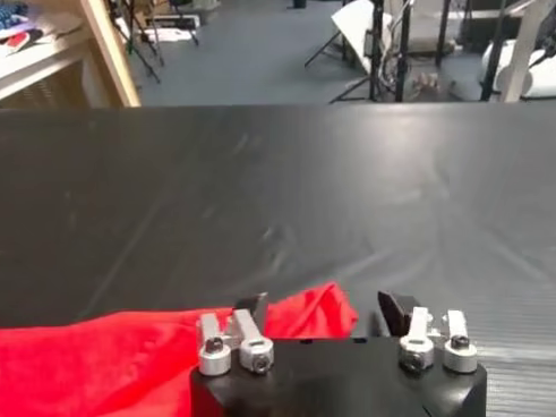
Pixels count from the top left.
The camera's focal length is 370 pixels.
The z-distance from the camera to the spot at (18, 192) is 39.2 centimetres.
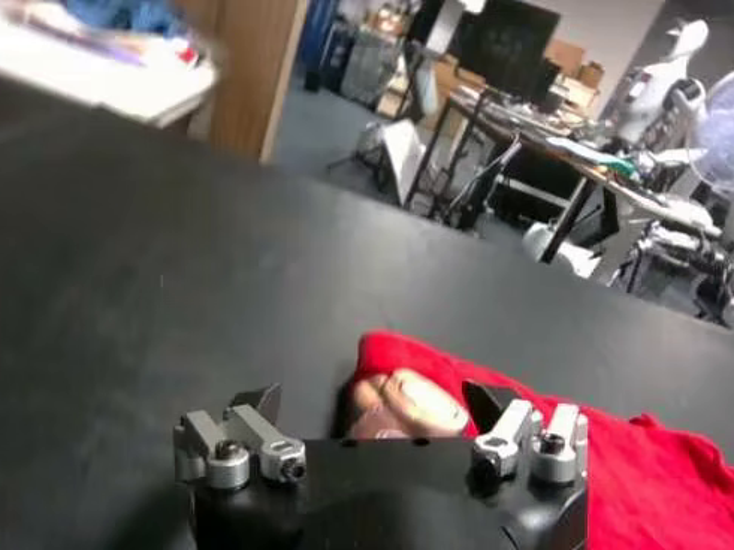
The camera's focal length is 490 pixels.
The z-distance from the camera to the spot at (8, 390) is 20.4 centimetres.
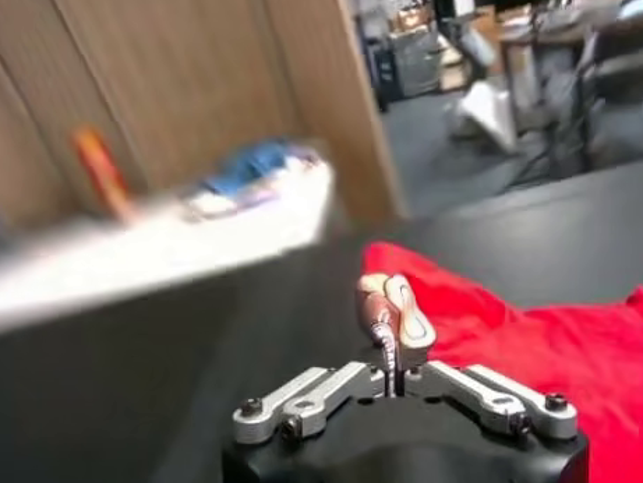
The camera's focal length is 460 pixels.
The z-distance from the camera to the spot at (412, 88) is 598.7 centimetres.
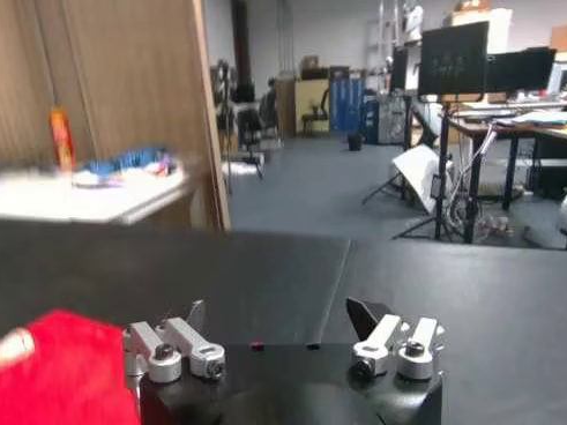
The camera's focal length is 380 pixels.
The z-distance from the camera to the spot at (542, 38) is 581.7 centimetres.
